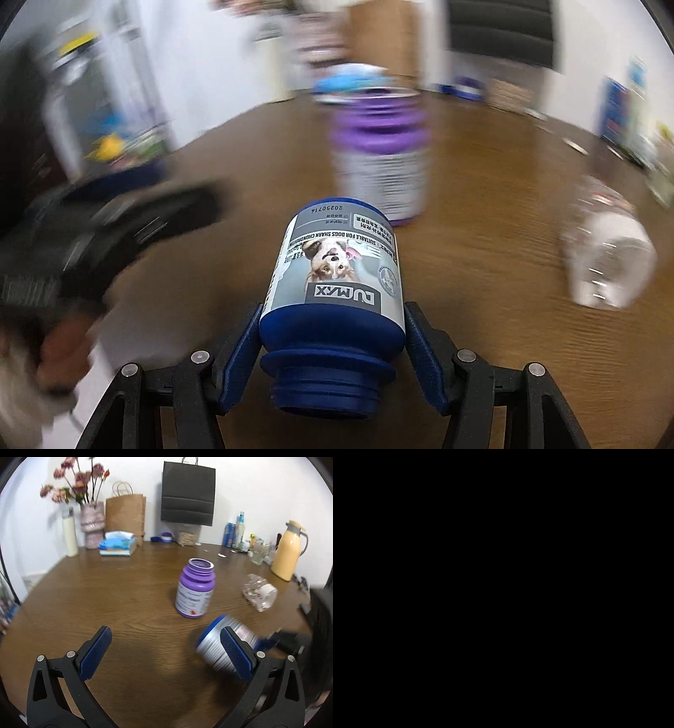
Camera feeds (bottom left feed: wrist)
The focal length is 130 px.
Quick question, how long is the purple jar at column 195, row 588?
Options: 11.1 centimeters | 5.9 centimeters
11.1 centimeters
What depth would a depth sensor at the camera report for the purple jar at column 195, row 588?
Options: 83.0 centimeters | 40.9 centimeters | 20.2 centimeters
20.2 centimeters
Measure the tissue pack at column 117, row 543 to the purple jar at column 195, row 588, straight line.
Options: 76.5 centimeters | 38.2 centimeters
38.2 centimeters
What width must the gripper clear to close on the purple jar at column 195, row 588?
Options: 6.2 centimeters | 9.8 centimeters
6.2 centimeters
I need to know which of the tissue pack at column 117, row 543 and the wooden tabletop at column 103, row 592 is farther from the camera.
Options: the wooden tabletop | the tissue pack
the tissue pack
